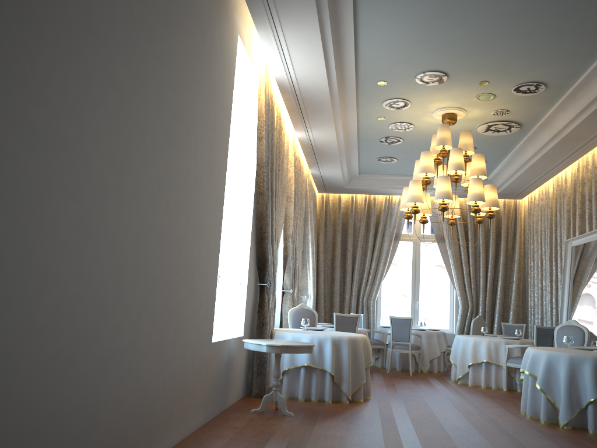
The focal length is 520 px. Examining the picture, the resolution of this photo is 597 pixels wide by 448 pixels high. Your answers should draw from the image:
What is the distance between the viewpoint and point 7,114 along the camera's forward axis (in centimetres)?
211

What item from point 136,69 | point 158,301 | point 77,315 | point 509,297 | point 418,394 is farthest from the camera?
point 509,297

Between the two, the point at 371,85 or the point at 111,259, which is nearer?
the point at 111,259

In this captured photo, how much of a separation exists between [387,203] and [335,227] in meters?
1.43

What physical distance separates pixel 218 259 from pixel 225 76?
6.04 feet

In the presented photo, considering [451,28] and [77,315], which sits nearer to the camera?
[77,315]

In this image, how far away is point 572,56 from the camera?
6.20 meters

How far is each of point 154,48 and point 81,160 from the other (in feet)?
3.94

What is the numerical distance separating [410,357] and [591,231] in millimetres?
3928

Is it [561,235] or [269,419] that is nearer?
[269,419]

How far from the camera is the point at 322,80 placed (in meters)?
6.65

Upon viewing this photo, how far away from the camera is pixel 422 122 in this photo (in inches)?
340

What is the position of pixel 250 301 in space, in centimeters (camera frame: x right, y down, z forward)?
(-63, 102, 680)

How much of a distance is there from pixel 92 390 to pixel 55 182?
119 centimetres

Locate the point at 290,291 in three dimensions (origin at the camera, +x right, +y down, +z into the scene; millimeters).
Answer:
(-152, 1213, 9311)

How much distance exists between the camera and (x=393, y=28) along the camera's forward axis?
582 centimetres

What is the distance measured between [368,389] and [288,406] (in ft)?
4.46

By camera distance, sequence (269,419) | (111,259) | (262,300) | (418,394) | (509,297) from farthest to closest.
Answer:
(509,297), (418,394), (262,300), (269,419), (111,259)

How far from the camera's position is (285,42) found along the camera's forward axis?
574cm

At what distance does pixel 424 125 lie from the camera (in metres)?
8.73

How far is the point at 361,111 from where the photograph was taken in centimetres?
831

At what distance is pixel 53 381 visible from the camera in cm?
249

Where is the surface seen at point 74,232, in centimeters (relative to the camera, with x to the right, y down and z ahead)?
(-114, 4, 262)
